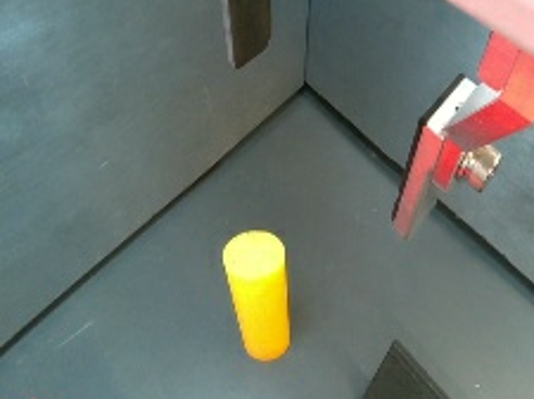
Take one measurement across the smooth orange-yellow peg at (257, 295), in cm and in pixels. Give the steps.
Physical size: about 3.1 cm
Edge pixels: (234, 298), (286, 293)
Apparent size = sqrt((286 - 234)^2 + (298 - 293)^2) = 52 px
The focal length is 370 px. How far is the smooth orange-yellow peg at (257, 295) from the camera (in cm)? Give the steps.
Depth = focal length * physical size / apparent size = 370 * 3.1 / 52 = 22.1 cm
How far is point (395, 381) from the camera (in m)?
0.249
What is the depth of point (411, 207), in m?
0.127
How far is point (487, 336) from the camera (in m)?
0.288
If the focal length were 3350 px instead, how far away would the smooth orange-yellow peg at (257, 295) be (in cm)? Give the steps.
Depth = focal length * physical size / apparent size = 3350 * 3.1 / 52 = 199.7 cm
